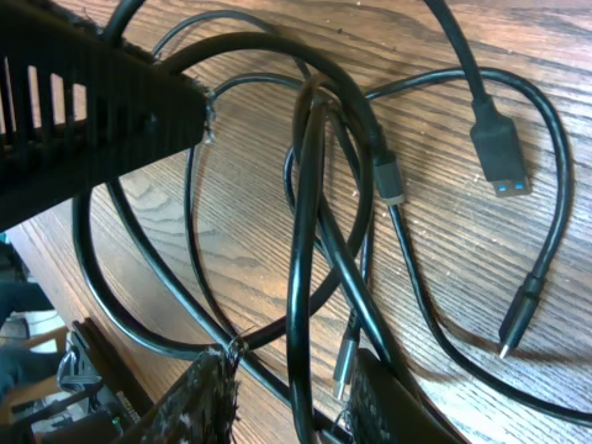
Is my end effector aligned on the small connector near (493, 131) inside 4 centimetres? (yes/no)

No

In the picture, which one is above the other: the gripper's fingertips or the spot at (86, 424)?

The gripper's fingertips

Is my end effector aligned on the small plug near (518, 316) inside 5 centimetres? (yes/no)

No

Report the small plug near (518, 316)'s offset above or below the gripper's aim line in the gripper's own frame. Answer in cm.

2.8 centimetres down

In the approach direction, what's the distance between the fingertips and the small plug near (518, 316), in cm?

5.5 centimetres

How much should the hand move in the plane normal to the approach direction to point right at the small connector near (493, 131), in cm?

6.8 centimetres right; 4.1 centimetres up

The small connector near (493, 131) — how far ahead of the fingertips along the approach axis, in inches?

2.7 inches

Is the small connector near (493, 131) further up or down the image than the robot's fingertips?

Up

